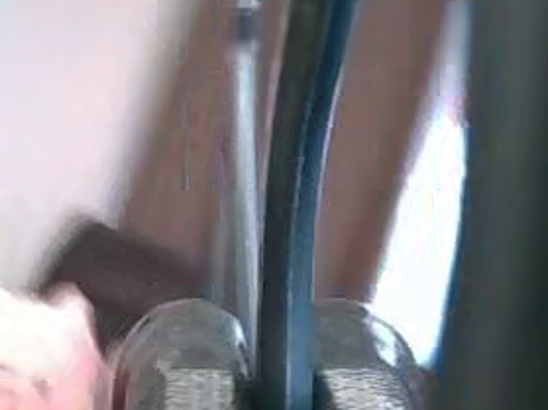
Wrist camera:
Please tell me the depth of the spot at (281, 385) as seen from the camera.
That's 7.3 cm.
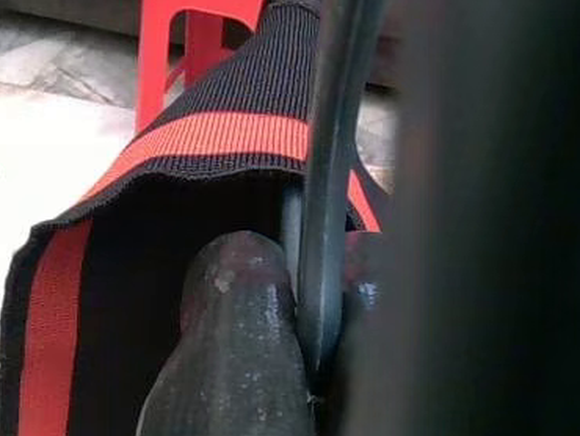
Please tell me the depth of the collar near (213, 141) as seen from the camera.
That's 10.9 cm.
